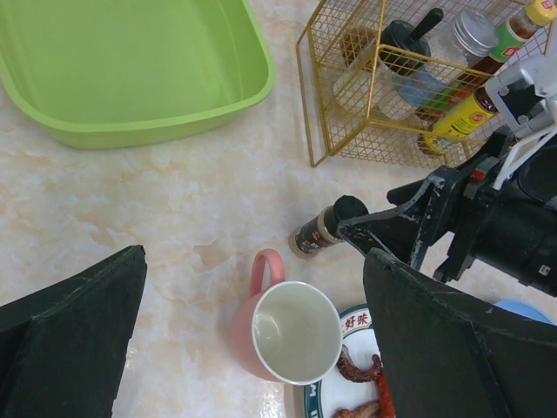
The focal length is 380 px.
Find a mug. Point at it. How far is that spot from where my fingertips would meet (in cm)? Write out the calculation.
Where the fingertips would meet: at (250, 258), depth ≈ 14.9 cm
Mug: at (286, 328), depth ≈ 37.7 cm
Ahead = object depth − fingertip depth = 37.7 − 14.9 = 22.8 cm
Right of the fingertips ≈ 3.6 cm
Down from the fingertips ≈ 10.1 cm
Total distance = √(ahead² + right² + down²) = √(22.8² + 3.6² + 10.1²) = 25.2 cm
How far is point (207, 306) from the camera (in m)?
0.389
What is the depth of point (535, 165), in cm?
54.3
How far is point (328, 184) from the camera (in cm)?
50.2
